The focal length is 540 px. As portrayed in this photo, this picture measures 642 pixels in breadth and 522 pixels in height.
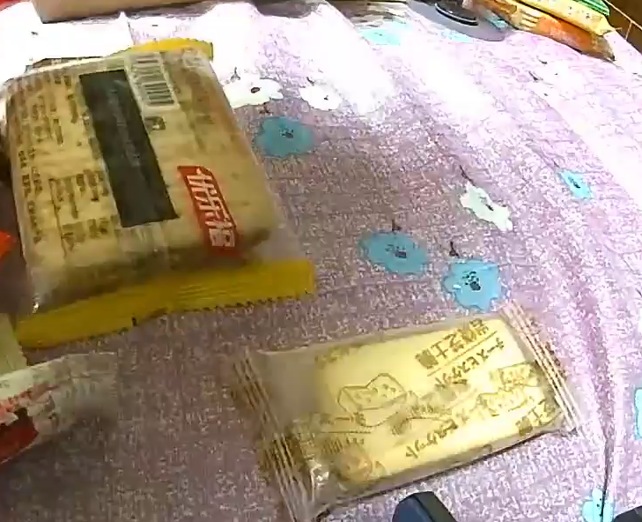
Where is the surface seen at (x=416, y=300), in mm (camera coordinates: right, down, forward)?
(30, 11, 164)

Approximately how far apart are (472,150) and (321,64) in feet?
0.280

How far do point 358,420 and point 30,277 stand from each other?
8.6 centimetres

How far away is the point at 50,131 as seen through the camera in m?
0.139

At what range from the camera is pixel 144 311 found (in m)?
0.134

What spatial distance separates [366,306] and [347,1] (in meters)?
0.260

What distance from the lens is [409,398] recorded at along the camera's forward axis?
0.416 ft

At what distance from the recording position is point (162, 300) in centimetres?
13.6

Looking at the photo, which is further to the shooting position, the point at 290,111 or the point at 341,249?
the point at 290,111

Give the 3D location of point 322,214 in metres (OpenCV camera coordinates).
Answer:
(0.001, -0.015, 0.183)

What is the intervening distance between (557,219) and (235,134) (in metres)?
0.133

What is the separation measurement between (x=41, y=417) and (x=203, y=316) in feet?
0.191

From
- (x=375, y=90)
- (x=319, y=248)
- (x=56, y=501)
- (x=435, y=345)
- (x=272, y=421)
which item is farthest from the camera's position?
(x=375, y=90)

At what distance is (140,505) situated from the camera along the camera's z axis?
102mm

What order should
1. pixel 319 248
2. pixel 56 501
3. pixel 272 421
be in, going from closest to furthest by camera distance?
pixel 56 501, pixel 272 421, pixel 319 248

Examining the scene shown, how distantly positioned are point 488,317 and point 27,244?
0.127m

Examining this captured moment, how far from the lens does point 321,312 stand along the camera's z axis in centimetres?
15.2

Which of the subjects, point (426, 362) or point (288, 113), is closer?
point (426, 362)

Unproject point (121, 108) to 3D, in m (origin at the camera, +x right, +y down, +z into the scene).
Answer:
(-0.057, -0.047, 0.150)

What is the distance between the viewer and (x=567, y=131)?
0.923 feet

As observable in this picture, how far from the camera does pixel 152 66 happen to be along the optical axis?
16.3 cm

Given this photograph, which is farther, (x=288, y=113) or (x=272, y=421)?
(x=288, y=113)

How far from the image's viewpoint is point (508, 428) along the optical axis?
0.426ft
